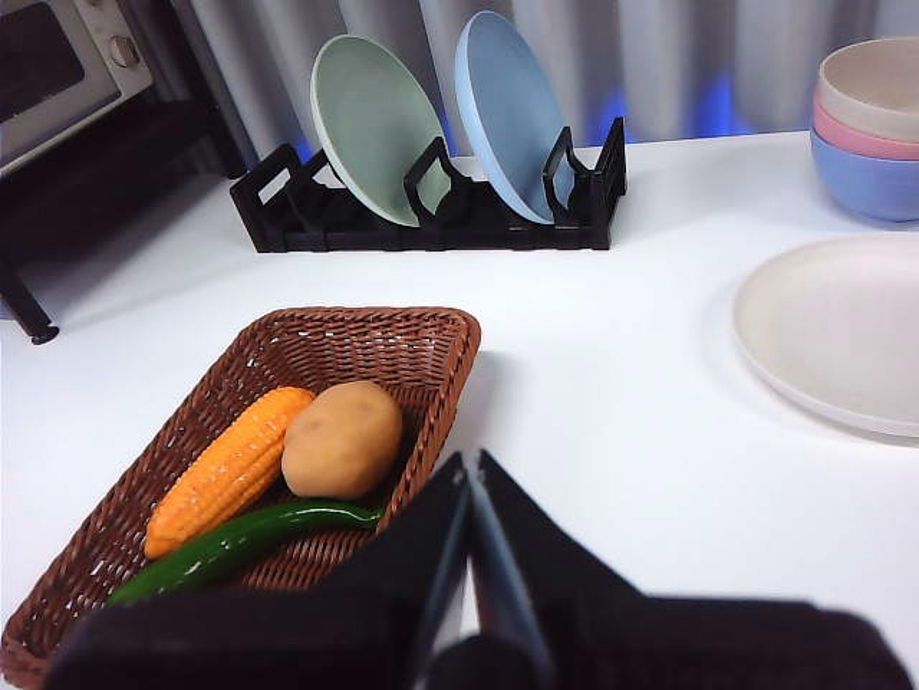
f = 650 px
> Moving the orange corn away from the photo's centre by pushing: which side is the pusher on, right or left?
right
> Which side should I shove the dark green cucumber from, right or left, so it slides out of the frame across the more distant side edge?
left
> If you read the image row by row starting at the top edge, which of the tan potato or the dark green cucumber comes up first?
the tan potato
